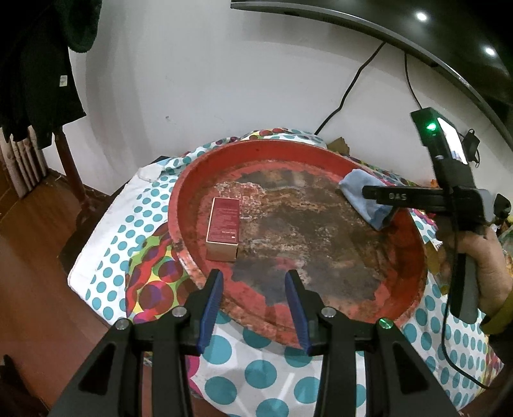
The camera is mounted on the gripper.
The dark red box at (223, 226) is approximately 28 mm in width.
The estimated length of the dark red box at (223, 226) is 66 mm.
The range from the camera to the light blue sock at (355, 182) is 265 mm.
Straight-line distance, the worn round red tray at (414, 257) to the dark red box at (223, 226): 237 mm.
